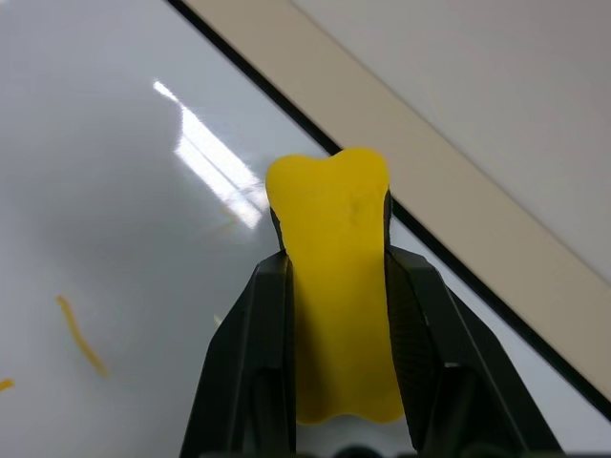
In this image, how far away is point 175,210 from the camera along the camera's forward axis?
12.1cm

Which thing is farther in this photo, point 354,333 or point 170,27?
point 170,27

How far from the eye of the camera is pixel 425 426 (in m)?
0.069

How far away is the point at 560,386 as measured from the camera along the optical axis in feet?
0.374

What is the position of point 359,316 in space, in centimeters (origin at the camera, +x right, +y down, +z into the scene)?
(1.4, 2.1, 9.1)

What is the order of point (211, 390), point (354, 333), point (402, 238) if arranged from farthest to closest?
point (402, 238)
point (354, 333)
point (211, 390)

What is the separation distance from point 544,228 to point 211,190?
11.1 centimetres

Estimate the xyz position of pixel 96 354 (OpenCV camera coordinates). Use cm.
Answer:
(-6.1, 3.7, 11.1)

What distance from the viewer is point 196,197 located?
0.399 feet

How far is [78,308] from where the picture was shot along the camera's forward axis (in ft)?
0.372

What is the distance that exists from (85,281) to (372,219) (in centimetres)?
8.8

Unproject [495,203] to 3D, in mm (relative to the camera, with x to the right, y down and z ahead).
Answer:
(66, -9, 126)

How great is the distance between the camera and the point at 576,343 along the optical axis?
11.6cm

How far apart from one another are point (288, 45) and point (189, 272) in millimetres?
86

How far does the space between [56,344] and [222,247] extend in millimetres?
57

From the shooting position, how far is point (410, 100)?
13.3 centimetres

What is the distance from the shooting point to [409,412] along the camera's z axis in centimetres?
7.5

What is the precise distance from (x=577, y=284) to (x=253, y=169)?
11.2 cm

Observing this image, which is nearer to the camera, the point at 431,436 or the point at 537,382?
the point at 431,436

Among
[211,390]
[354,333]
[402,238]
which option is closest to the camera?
[211,390]

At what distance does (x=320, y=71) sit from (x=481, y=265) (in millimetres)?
85

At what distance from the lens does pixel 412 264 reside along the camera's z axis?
0.084 m

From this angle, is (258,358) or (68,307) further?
(68,307)
